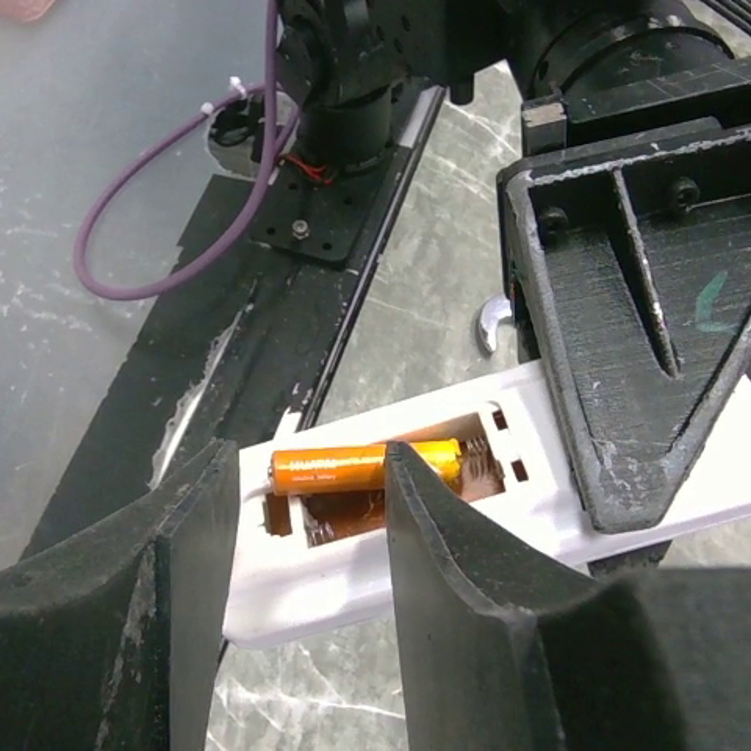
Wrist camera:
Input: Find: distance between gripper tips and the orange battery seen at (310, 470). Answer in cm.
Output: 0.6 cm.
